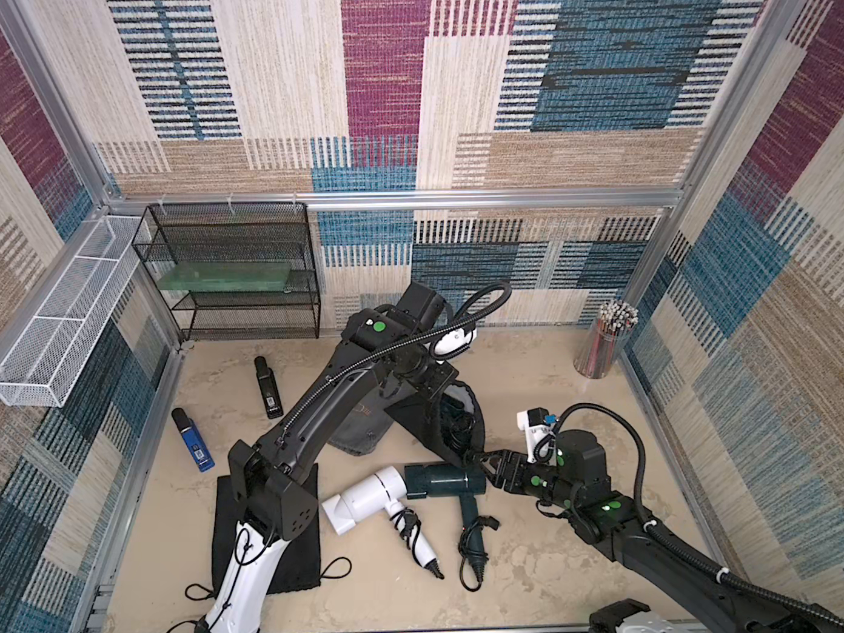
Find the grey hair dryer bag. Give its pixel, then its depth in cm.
(359, 431), 102.8 cm
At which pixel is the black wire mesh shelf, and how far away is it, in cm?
(222, 270), 108.9 cm
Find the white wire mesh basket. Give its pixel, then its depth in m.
(43, 363), 0.720 m
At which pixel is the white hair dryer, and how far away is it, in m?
(364, 495), 0.889 m
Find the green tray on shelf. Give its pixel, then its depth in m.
(194, 277), 1.006 m
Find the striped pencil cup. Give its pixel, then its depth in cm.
(596, 358), 108.0 cm
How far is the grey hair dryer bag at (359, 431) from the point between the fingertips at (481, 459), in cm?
29.8
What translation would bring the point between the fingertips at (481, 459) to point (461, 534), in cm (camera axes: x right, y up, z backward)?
-3.5, -14.4, -1.9
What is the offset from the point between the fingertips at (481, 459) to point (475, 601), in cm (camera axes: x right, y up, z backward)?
-1.7, -24.6, 3.0
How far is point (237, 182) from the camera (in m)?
0.939
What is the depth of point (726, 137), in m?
0.857
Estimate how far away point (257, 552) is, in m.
0.584
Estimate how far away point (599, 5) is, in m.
0.718
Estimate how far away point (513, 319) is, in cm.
126.5
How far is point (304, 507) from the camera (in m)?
0.561
